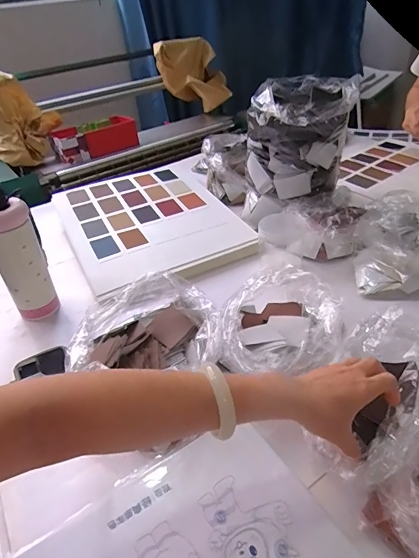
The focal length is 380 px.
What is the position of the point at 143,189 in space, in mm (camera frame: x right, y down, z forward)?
(-167, -228, 968)

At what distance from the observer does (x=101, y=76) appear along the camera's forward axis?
1568mm

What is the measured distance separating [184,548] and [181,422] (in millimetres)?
151

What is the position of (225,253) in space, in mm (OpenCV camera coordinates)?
(32, -52, 766)

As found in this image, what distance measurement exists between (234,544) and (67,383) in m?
0.239

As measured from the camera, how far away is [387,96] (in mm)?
2273

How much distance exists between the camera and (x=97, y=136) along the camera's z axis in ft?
4.242

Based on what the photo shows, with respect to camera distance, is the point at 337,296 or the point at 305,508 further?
the point at 337,296

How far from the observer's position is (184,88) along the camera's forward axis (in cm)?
150.6

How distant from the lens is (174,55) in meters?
1.461

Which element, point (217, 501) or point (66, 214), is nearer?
point (217, 501)

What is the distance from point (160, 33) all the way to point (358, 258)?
65.21 inches

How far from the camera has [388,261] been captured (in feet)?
2.147

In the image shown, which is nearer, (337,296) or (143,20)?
(337,296)

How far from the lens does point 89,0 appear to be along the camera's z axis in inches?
64.29

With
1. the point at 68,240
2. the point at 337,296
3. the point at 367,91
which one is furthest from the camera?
the point at 367,91

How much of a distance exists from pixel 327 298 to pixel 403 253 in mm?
196

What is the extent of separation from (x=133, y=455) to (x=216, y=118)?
1392 millimetres

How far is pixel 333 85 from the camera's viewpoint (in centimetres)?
77.6

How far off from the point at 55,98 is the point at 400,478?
147.4 cm

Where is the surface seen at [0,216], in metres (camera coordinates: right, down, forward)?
(-0.315, -0.094, 0.576)

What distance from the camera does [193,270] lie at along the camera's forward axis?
29.26 inches

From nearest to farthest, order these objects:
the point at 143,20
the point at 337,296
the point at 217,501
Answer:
the point at 217,501
the point at 337,296
the point at 143,20
